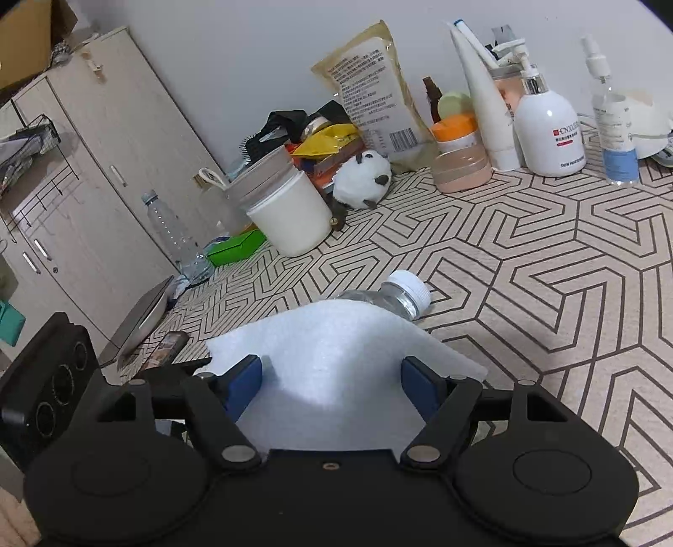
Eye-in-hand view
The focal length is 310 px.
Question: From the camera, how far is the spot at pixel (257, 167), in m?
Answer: around 0.329 meters

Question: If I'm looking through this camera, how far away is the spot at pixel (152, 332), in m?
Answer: around 0.539 meters

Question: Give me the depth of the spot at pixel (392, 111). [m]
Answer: around 0.368 meters

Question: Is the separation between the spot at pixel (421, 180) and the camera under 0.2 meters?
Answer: no

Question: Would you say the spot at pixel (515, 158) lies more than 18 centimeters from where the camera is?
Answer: yes

